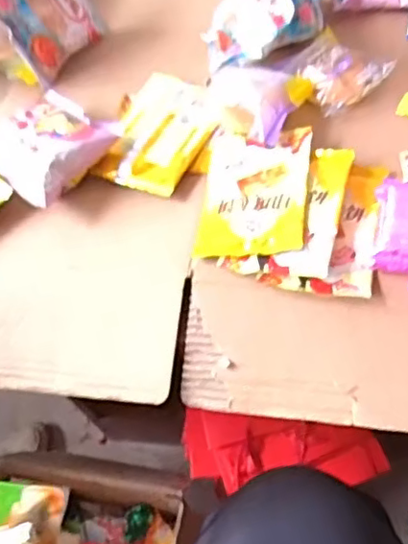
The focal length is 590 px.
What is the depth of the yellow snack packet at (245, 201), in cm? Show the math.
Edge pixels: (237, 135), (237, 257)
True span ≈ 12.0 cm
Apparent span = 257 - 135 = 122 px
Depth = focal length * true span / apparent span = 590 * 12.0 / 122 = 58.0 cm
